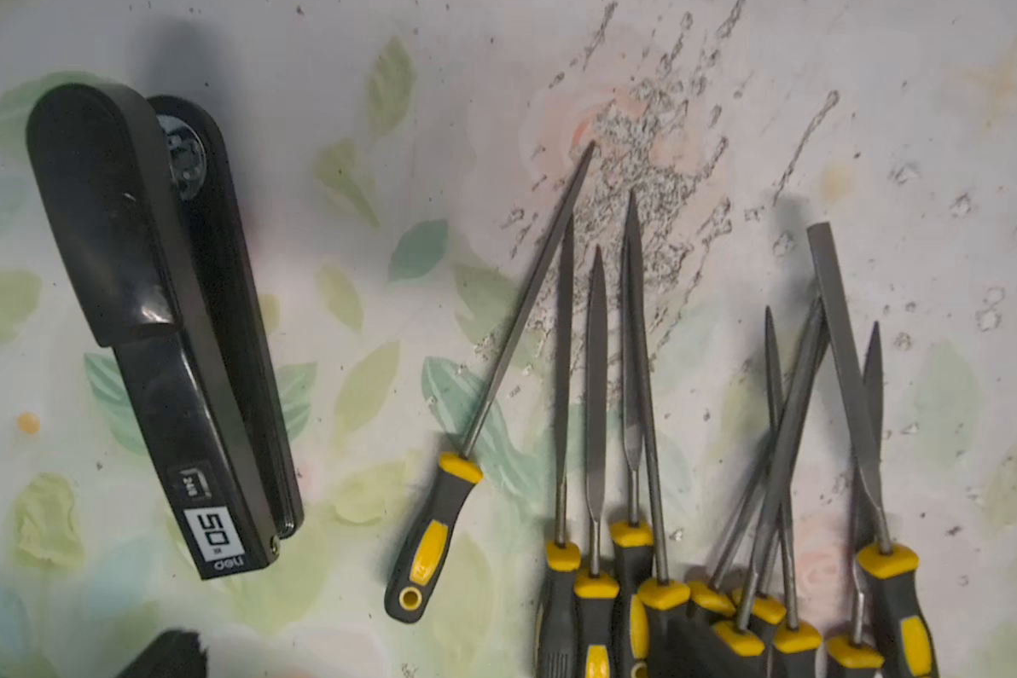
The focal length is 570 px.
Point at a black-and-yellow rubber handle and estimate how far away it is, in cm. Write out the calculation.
Position in the image: (424, 553)
Endpoints: (395, 618), (465, 458)
Span in the image = sqrt((465 - 395)^2 + (618 - 458)^2) = 175 px
Real span ≈ 6.0 cm
Distance = focal length * real span / span in the image = 570 * 6.0 / 175 = 19.5 cm
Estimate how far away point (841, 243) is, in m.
0.206
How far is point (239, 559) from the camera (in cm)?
18.8
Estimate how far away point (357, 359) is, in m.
0.211
